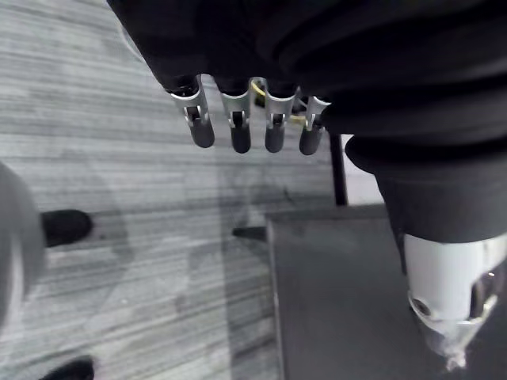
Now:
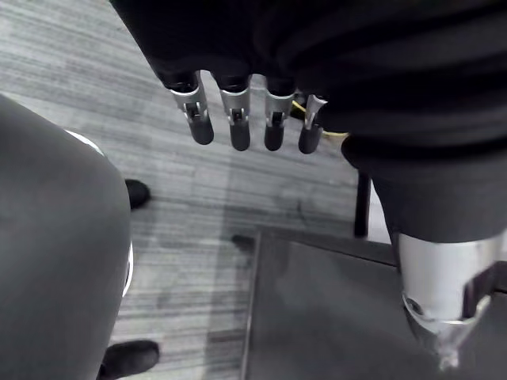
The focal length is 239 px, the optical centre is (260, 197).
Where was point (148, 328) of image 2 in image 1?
[171, 333]
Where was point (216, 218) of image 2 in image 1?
[213, 216]
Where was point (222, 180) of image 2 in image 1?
[211, 181]
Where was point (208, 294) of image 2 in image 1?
[221, 289]
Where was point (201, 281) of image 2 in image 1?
[212, 278]
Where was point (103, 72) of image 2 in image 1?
[69, 94]
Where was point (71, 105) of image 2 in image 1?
[45, 134]
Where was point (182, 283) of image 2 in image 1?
[195, 284]
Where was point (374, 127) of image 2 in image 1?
on the gripper
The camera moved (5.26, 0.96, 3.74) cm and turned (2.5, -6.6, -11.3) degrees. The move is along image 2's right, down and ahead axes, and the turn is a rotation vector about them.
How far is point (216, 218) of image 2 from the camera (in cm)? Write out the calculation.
Same point in image 1: (213, 216)
Lens distortion: small
With the camera's turn undone = (213, 216) rotated by (-2.5, 6.6, 11.3) degrees = (237, 219)
Shift in x = 237 - 216 = 21 px
Pixels from centre = 237 - 260 = -23 px
Depth = (focal length × move right - pixels from centre × move ahead) / shift = (239 × 5.26 - (-23) × 3.74) / 21 = (1257.14 - (-86.02)) / 21 = 1343.16 / 21 = 64.0 cm
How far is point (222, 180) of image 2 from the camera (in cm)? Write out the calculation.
Same point in image 1: (211, 181)
Lens distortion: small
With the camera's turn undone = (211, 181) rotated by (-2.5, 6.6, 11.3) degrees = (242, 185)
Shift in x = 242 - 222 = 20 px
Pixels from centre = 242 - 260 = -18 px
Depth = (focal length × move right - pixels from centre × move ahead) / shift = (239 × 5.26 - (-18) × 3.74) / 20 = (1257.14 - (-67.32)) / 20 = 1324.46 / 20 = 66.2 cm
